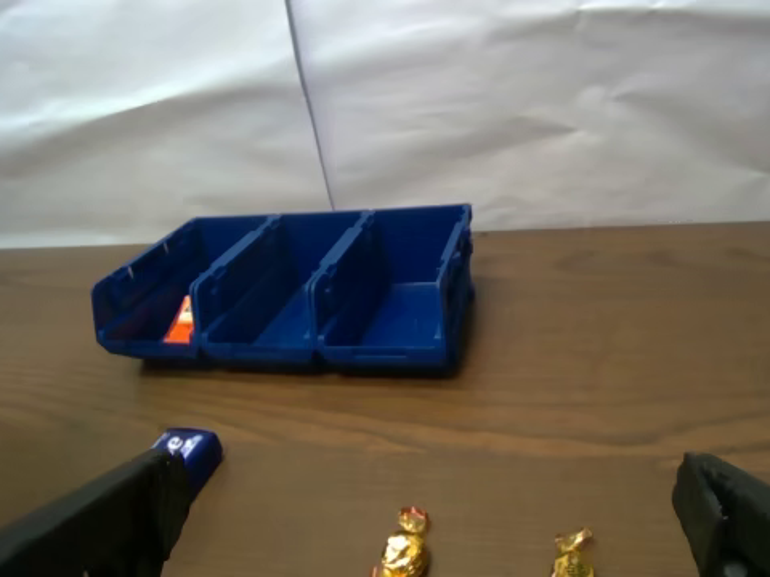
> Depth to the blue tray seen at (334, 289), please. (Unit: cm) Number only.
40.2
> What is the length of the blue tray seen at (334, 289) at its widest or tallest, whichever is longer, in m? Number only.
0.307
